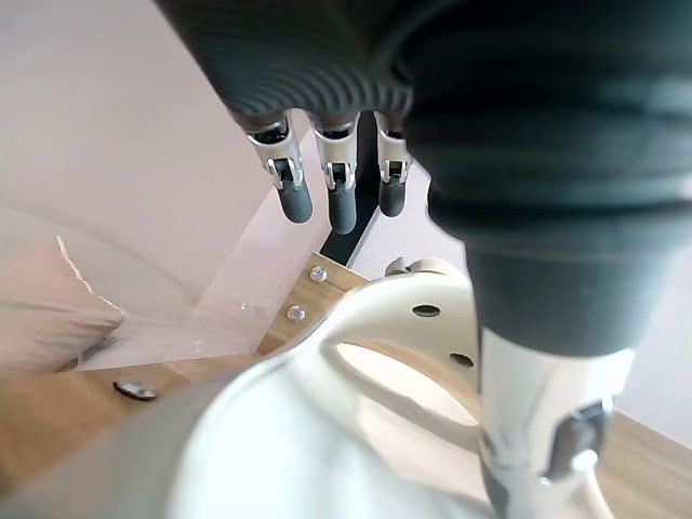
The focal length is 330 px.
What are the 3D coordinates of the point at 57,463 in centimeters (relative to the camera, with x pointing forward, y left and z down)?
(13.8, 12.8, 8.4)

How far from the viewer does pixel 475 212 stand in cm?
6.0

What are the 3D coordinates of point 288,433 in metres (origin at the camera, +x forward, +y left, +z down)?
(0.116, 0.024, 0.059)

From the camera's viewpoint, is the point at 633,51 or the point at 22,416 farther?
the point at 22,416

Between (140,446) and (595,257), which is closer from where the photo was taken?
(595,257)

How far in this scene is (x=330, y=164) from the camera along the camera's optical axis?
15.7 cm

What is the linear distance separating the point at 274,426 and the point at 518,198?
3.89 inches

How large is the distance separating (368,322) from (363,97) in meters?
0.114

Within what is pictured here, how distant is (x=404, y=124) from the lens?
0.063m

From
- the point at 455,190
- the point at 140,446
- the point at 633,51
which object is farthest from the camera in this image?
the point at 140,446

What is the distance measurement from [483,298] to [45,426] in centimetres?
21.9

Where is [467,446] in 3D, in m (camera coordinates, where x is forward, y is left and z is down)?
(0.170, -0.059, 0.092)

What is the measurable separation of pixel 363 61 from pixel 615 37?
0.136 feet

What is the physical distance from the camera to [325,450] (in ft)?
0.510

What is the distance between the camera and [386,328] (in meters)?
0.169

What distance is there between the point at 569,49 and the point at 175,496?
0.128 metres

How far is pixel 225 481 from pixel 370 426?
0.299ft

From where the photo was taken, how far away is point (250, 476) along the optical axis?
98 millimetres

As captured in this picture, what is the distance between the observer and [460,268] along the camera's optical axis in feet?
0.784

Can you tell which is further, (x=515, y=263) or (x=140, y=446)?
(x=140, y=446)

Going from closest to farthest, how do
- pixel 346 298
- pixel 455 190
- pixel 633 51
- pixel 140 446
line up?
pixel 633 51
pixel 455 190
pixel 140 446
pixel 346 298

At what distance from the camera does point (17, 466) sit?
0.453ft

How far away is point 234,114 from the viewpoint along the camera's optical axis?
0.093m
